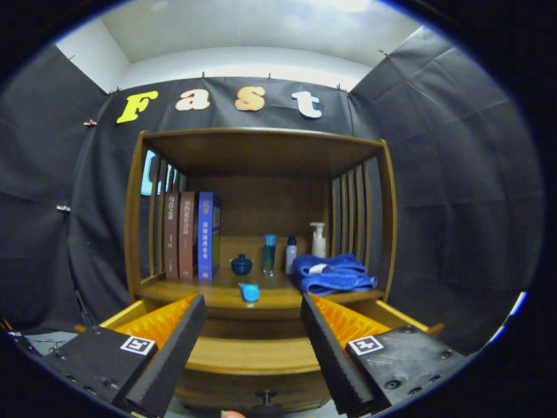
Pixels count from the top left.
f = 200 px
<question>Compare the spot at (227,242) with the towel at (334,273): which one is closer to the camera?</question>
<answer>towel at (334,273)</answer>
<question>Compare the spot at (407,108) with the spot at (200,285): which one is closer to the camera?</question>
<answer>spot at (200,285)</answer>
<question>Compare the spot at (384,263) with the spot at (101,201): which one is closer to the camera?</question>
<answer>spot at (384,263)</answer>
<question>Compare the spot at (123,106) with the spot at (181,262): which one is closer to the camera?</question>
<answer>spot at (181,262)</answer>
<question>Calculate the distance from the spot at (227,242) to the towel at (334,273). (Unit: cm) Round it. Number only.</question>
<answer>38</answer>
